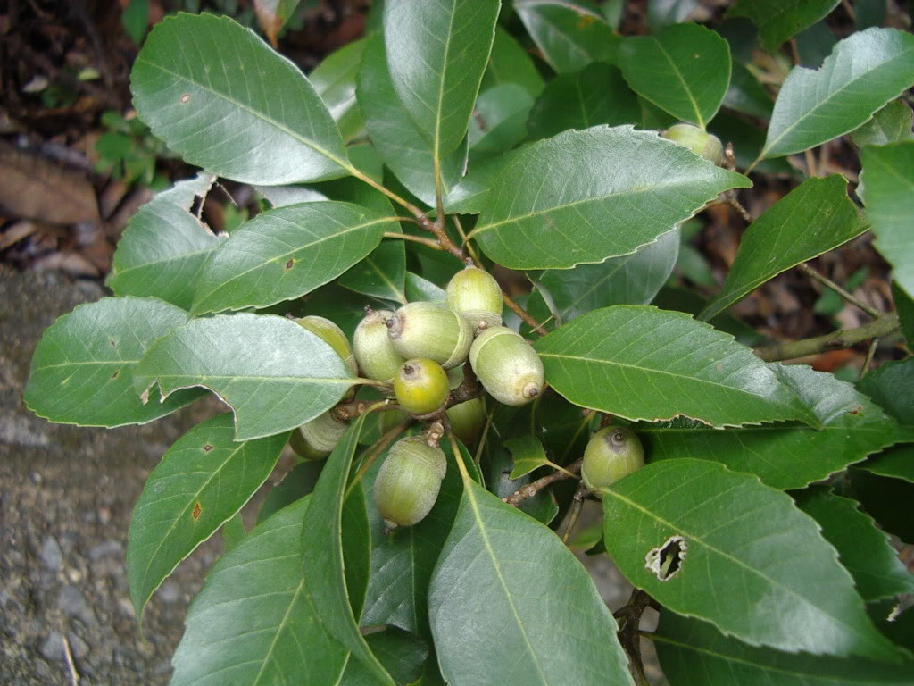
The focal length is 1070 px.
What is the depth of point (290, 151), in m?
0.272
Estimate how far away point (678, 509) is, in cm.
22.1
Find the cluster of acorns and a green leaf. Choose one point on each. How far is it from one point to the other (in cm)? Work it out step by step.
Cluster of acorns: pixel (429, 384), depth ≈ 22.3 cm
Green leaf: pixel (736, 558), depth ≈ 20.6 cm
Gap across the image ≈ 6.8 cm
Depth gap = 22.3 − 20.6 = 1.7 cm
Straight-line distance = √(gap across the image² + depth gap²) = √(6.8² + 1.7²) = 7.0 cm
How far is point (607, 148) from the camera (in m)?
0.243
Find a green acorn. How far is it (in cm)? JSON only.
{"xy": [409, 481], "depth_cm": 23.1}
